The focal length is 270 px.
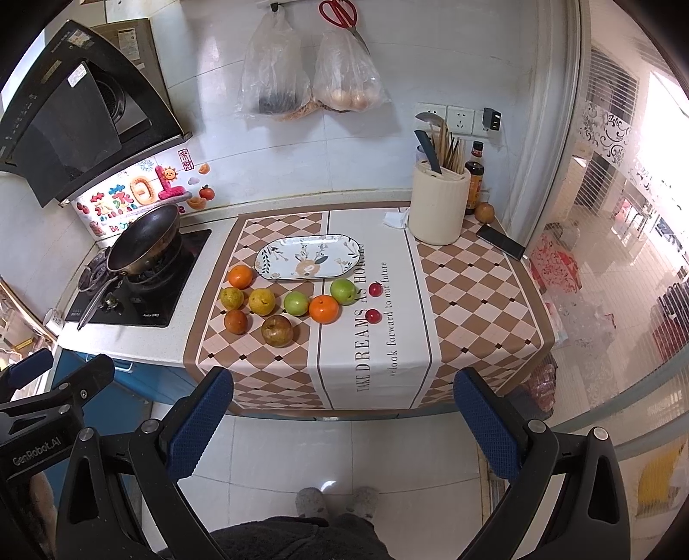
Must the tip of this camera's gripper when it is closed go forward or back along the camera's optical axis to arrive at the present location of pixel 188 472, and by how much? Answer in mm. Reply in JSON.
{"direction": "back", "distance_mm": 64}

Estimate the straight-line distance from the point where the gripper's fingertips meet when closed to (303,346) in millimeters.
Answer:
438

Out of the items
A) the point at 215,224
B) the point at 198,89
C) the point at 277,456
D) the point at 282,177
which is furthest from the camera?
the point at 277,456

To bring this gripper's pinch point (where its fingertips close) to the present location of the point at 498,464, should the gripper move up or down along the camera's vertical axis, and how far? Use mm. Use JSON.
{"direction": "down", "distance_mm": 22}

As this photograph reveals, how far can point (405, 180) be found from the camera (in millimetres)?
799

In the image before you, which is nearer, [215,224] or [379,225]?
[379,225]

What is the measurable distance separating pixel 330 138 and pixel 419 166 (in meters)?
0.278

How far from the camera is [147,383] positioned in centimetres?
76.7

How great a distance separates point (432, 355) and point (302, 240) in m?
0.455

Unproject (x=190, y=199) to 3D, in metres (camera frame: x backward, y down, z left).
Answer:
(-0.828, -0.345, 0.568)

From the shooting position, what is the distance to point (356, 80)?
474 millimetres

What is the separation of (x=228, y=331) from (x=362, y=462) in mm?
882

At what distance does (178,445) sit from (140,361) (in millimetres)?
735

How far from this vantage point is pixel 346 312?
594 mm

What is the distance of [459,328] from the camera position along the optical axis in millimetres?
542

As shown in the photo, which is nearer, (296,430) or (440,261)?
(440,261)

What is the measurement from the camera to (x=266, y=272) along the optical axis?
0.680m

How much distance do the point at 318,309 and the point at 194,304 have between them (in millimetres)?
368

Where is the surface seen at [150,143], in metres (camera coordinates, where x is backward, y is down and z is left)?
(-0.548, -0.449, 0.584)

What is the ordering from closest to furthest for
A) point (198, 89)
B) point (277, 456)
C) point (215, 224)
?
point (198, 89)
point (215, 224)
point (277, 456)

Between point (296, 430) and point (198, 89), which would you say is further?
point (296, 430)

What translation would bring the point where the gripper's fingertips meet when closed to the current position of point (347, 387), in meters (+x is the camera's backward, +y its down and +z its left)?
(-0.456, 0.182, -0.009)

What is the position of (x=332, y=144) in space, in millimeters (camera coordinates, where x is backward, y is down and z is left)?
(-704, -440, 32)

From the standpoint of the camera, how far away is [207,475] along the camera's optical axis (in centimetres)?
97.1

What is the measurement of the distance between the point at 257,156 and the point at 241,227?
249 mm

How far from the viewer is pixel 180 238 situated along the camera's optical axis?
2.441 feet

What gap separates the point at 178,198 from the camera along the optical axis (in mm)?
816
